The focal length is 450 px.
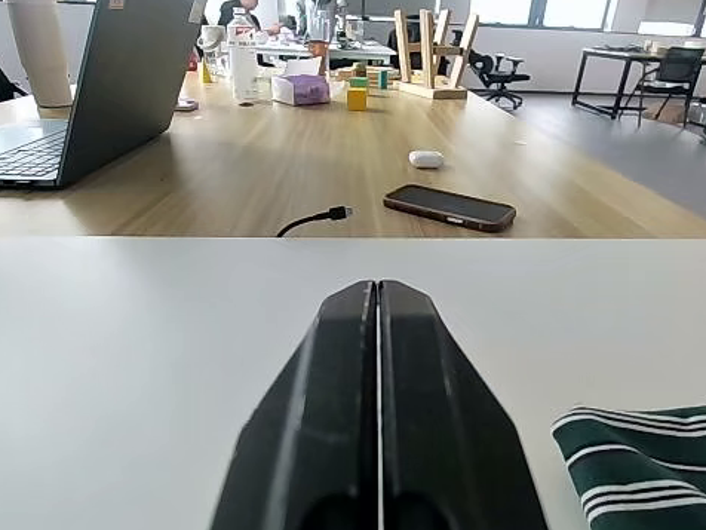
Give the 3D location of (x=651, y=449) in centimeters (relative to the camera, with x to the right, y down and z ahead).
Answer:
(13.9, 8.6, 20.4)

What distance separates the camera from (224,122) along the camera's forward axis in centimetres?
98.2

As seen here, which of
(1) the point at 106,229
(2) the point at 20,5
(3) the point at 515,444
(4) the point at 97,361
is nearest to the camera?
(3) the point at 515,444

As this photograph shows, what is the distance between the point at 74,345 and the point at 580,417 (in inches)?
11.46

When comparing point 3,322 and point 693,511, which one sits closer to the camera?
point 693,511

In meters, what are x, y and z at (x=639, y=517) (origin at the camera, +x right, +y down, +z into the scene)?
(0.106, 0.094, 0.161)

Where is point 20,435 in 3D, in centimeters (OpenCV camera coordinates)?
(-16.4, 8.4, 22.3)

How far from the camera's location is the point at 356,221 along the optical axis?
50.3cm

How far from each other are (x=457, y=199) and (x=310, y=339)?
0.516 metres

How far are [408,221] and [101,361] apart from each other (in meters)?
0.340

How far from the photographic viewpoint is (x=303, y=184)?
607 millimetres

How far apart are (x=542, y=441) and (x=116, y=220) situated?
442 millimetres

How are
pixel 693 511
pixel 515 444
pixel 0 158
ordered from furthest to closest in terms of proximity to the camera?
pixel 0 158 > pixel 693 511 > pixel 515 444

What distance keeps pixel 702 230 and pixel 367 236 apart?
1.300 ft

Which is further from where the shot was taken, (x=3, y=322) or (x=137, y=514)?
(x=3, y=322)

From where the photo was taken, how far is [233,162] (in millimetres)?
686

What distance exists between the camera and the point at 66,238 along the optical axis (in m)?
0.410

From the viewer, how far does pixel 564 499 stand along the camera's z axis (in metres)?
0.189

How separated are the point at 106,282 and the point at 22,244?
114 mm

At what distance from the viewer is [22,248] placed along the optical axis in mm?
392

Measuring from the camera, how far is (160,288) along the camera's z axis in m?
0.345

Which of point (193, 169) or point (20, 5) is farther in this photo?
point (20, 5)

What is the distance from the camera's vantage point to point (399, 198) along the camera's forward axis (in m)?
0.557
